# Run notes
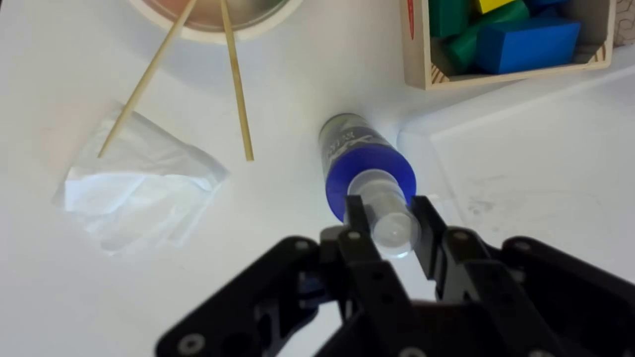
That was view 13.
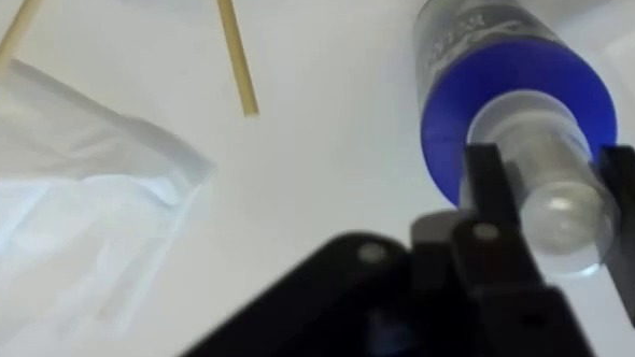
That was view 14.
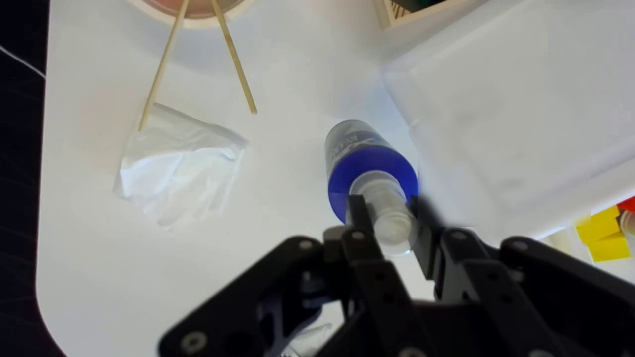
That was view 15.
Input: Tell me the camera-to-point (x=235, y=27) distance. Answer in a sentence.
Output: Point (x=235, y=27) appears at a camera distance of 0.357 metres.
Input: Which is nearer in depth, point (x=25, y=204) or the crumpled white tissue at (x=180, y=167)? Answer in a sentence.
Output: The nearer to the camera, of point (x=25, y=204) and the crumpled white tissue at (x=180, y=167), is the crumpled white tissue at (x=180, y=167).
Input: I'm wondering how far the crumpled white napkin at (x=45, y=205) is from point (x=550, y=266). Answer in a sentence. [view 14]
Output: The estimated distance from the crumpled white napkin at (x=45, y=205) to point (x=550, y=266) is 0.262 metres.
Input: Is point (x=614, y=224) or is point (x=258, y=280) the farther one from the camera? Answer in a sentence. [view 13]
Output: From the camera's viewpoint, the farther of point (x=614, y=224) and point (x=258, y=280) is point (x=614, y=224).
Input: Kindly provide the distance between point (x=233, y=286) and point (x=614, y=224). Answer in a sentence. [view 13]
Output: The distance from point (x=233, y=286) to point (x=614, y=224) is 0.404 metres.
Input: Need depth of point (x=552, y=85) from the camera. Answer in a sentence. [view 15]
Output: From where the picture was taken, point (x=552, y=85) is about 0.355 metres away.
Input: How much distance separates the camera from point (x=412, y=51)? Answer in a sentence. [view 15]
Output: Relative to the camera, point (x=412, y=51) sits at a depth of 0.358 metres.
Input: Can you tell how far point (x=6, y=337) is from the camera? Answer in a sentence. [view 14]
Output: The depth of point (x=6, y=337) is 0.393 metres.
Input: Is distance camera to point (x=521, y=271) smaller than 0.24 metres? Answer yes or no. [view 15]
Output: Yes.
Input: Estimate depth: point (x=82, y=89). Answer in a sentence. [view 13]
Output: The camera sees point (x=82, y=89) at a depth of 0.311 metres.
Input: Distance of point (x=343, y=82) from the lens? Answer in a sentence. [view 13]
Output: Point (x=343, y=82) lies at roughly 0.315 metres from the camera.
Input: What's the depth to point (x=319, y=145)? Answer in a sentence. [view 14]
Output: From where the picture was taken, point (x=319, y=145) is about 0.364 metres away.
